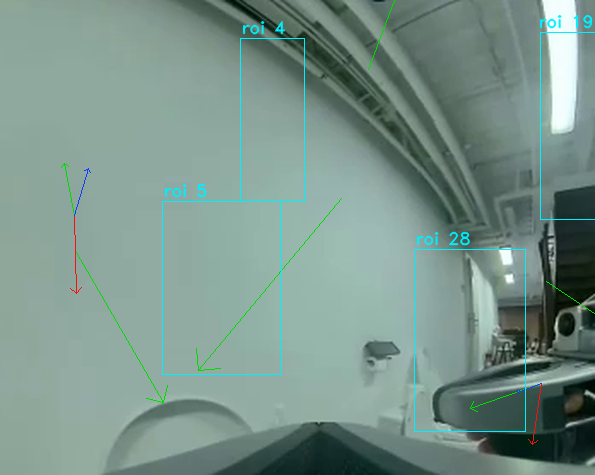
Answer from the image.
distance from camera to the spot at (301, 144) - 1.28 m
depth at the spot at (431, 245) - 2.37 m
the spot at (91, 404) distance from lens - 0.46 m
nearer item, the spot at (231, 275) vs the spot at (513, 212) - The spot at (231, 275)
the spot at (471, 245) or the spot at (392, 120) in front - The spot at (392, 120)
